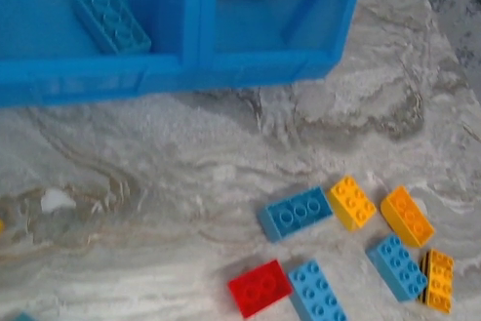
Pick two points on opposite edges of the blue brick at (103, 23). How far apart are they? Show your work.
Actual span ≈ 3.9 cm
Endpoints: (89, 32), (129, 8)
Span in the image = √((129 - 89)² + (32 - 8)²) = 47 px
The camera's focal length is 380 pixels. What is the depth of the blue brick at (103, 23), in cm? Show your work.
Distance from the camera = focal length × actual span / span in the image = 380 × 3.9 / 47 = 31.5 cm
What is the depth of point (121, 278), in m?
0.28
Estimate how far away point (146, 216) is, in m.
0.30
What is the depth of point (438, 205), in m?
0.47
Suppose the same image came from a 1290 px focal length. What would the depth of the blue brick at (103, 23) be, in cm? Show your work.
Distance from the camera = focal length × actual span / span in the image = 1290 × 3.9 / 47 = 107.0 cm
